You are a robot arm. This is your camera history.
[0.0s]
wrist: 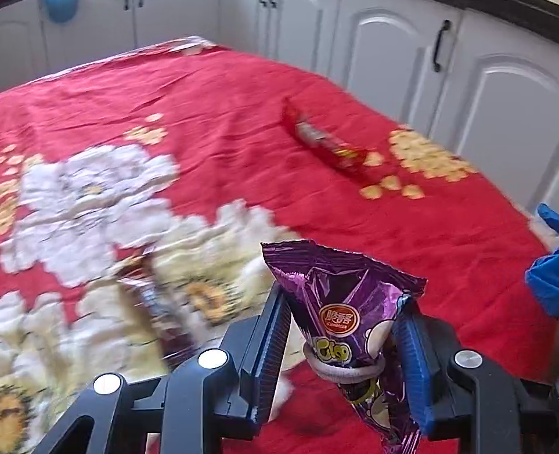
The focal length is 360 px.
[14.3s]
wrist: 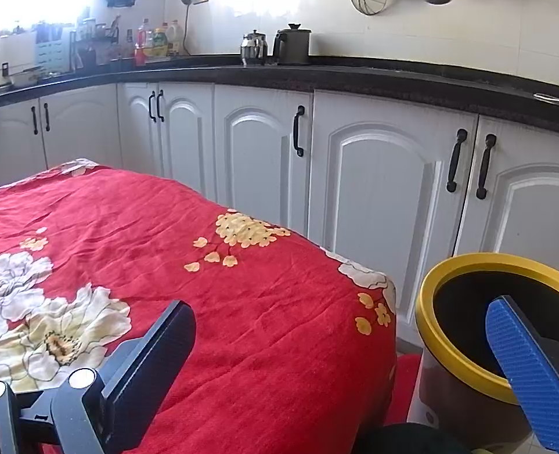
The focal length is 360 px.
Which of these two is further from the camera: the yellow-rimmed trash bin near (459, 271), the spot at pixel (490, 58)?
the spot at pixel (490, 58)

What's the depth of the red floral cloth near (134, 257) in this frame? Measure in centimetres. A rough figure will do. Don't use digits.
thirty-seven centimetres

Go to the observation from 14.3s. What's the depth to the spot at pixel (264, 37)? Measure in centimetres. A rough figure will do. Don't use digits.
one hundred twenty-seven centimetres

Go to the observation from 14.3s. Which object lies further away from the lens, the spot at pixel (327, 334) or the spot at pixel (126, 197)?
the spot at pixel (126, 197)

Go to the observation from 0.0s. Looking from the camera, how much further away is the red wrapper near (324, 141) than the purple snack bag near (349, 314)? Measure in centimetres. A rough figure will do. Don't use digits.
twenty-two centimetres

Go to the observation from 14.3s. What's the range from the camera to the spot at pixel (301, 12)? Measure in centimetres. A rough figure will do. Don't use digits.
one hundred thirty-six centimetres

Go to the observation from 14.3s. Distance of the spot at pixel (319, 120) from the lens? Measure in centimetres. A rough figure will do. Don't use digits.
eighty-two centimetres

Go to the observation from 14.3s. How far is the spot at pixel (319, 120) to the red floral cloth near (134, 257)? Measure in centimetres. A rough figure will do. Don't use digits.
fifty-nine centimetres

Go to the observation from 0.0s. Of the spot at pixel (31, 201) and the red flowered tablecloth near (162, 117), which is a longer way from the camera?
the red flowered tablecloth near (162, 117)

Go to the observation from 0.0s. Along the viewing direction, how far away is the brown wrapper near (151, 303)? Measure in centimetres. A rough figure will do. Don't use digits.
nineteen centimetres

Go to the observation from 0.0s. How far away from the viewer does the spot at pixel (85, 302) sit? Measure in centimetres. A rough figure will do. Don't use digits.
twenty centimetres

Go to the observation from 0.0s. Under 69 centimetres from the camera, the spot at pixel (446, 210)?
yes

